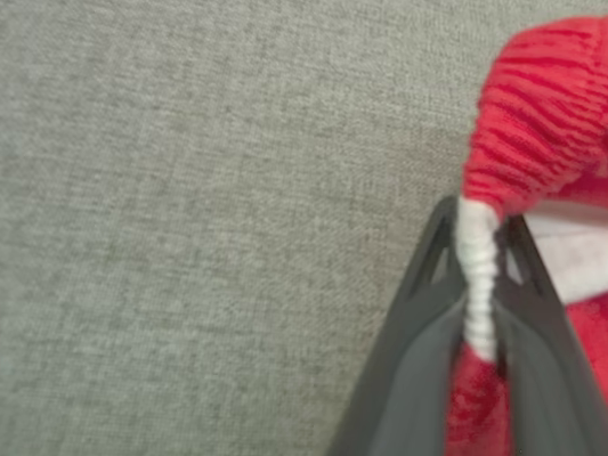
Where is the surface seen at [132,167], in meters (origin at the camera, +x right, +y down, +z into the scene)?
(-0.031, -0.012, 0.118)

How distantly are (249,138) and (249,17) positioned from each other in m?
0.035

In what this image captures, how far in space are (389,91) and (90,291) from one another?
75mm

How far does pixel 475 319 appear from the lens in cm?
7.7

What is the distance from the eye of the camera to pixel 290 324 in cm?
10.7

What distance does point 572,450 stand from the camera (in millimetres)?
57

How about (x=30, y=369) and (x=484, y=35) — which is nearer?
(x=30, y=369)

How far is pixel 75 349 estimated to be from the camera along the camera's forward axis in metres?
0.103

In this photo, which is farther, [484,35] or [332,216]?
[484,35]

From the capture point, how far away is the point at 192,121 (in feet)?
0.406

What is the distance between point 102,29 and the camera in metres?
0.132

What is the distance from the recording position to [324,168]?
12.2 cm

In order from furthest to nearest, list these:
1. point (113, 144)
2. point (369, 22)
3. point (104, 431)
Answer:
1. point (369, 22)
2. point (113, 144)
3. point (104, 431)

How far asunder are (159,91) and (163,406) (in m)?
0.063

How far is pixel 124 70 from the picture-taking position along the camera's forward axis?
0.128 metres

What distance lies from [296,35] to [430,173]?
48 mm

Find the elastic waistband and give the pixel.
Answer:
[564, 95]

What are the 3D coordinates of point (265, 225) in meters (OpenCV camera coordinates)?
(-0.007, -0.001, 0.115)
